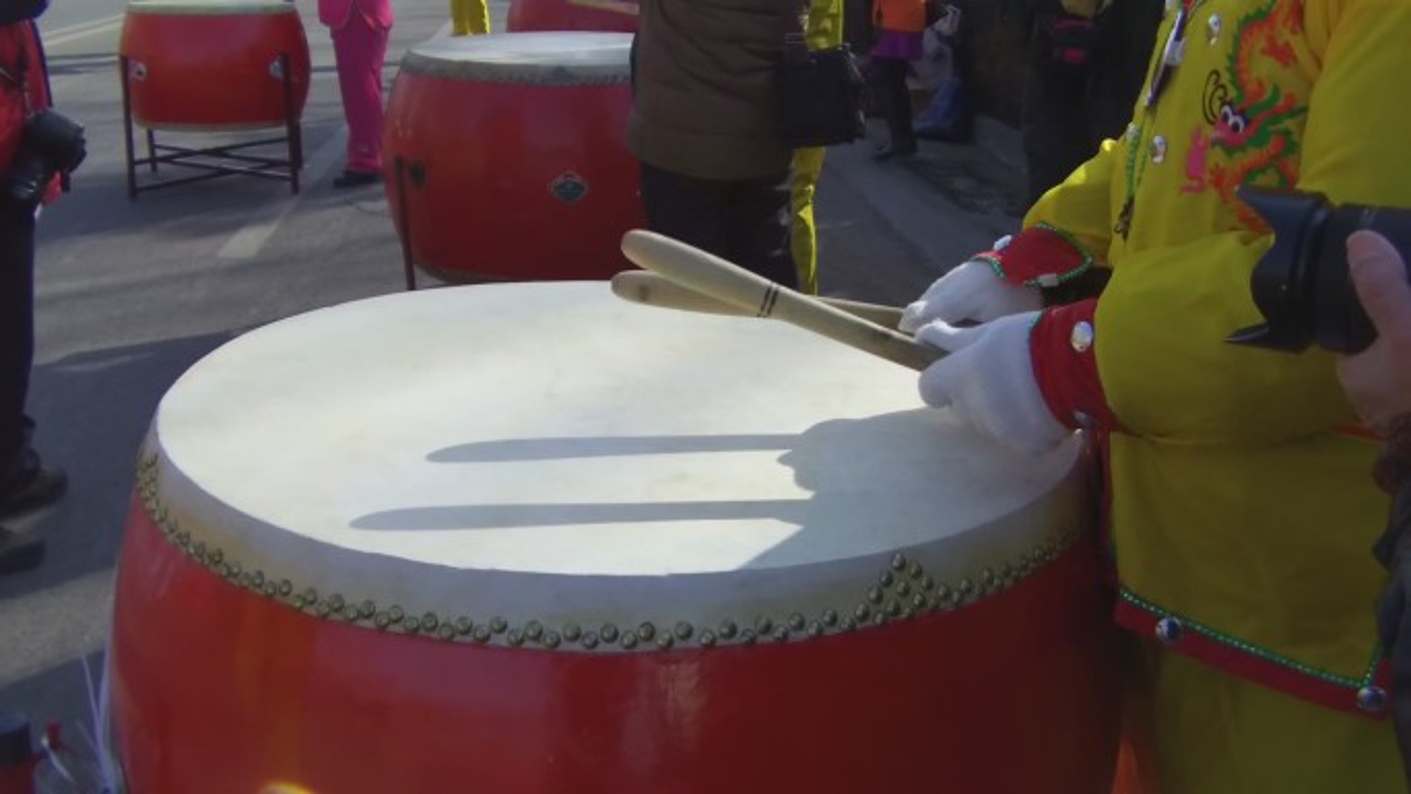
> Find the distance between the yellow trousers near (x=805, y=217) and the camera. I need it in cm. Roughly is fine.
416
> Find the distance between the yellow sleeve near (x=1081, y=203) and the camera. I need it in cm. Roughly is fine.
238
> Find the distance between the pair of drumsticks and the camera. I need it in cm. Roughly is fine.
225
